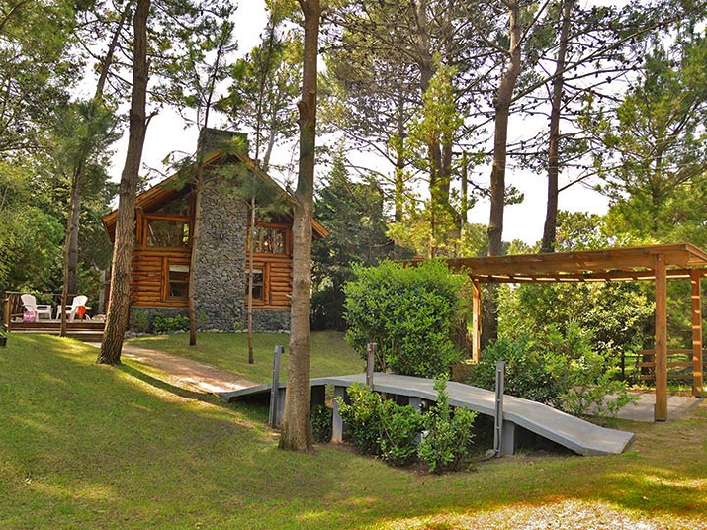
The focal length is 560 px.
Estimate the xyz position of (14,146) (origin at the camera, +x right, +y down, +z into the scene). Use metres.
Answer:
(-11.73, -4.09, 19.27)

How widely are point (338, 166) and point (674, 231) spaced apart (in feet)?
45.1

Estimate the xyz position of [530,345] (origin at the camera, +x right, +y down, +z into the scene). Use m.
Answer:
(2.93, 1.33, 9.33)

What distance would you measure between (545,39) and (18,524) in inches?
662

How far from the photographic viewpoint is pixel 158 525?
5129mm

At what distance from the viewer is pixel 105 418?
26.6 feet

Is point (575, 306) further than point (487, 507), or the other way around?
point (575, 306)

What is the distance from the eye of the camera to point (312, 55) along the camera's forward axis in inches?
319

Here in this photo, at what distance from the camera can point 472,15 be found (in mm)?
17363

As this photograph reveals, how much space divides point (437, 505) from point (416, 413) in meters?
2.38

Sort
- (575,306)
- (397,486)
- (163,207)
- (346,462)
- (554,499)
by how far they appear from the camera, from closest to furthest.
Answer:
(554,499) < (397,486) < (346,462) < (575,306) < (163,207)

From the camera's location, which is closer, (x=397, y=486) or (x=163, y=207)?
(x=397, y=486)

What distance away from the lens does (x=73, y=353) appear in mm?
12153

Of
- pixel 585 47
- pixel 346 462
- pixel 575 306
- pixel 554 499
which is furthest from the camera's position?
pixel 585 47

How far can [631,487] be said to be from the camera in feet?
16.3

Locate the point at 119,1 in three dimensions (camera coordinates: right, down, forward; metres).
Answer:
(-5.98, -6.72, 14.23)

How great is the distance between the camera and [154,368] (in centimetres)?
1204

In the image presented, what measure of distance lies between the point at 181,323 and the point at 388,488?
14.5 metres

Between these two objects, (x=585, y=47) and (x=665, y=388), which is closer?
(x=665, y=388)

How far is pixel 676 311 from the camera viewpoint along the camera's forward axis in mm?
14464

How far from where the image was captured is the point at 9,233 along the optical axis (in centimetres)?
1960

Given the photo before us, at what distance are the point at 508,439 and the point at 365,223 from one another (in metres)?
17.3

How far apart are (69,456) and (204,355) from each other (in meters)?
8.31
